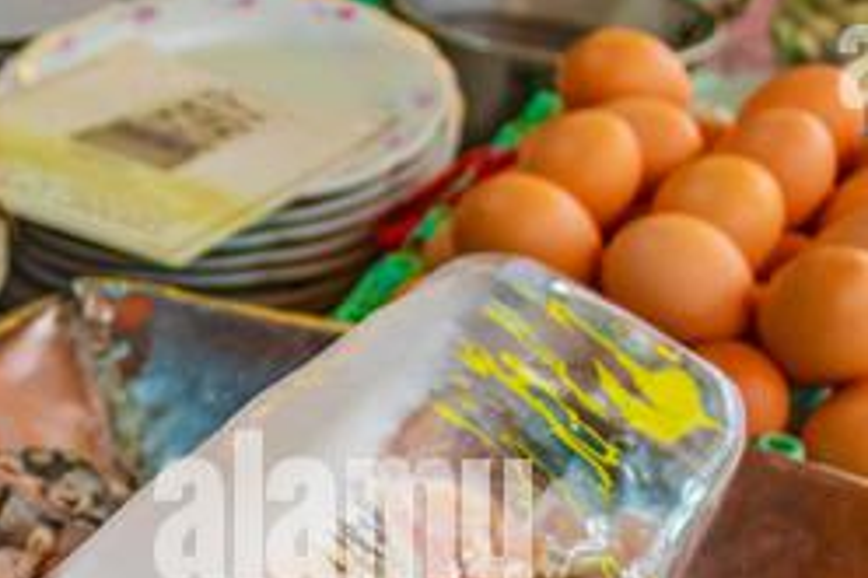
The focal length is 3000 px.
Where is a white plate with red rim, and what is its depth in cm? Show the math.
Pixel: (281, 64)
Endpoints: (43, 36), (456, 99)
Size in pixels = √((456 - 43)² + (99 - 36)²) = 418 px
Real size ≈ 21.5 cm
Distance from the camera = focal length · real size / size in pixels = 3000 · 21.5 / 418 = 154.3 cm
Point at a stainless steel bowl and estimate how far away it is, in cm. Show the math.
Pixel: (533, 19)
Endpoints: (400, 15), (719, 12)
Size in pixels = √((719 - 400)² + (15 - 12)²) = 319 px
Real size ≈ 17.5 cm
Distance from the camera = focal length · real size / size in pixels = 3000 · 17.5 / 319 = 164.6 cm
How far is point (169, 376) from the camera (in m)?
1.290
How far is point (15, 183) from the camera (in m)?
1.394
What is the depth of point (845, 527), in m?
1.246
